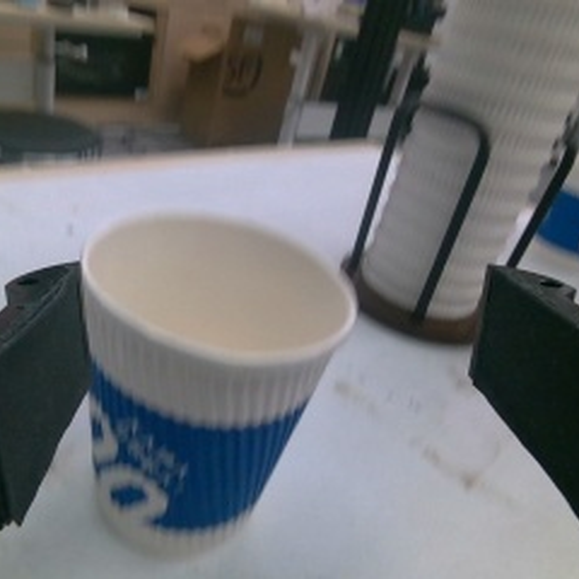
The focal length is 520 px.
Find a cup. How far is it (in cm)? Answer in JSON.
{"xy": [211, 387], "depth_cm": 12.3}
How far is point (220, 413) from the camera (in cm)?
12.8
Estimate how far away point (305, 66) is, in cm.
223.1
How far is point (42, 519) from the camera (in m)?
0.168
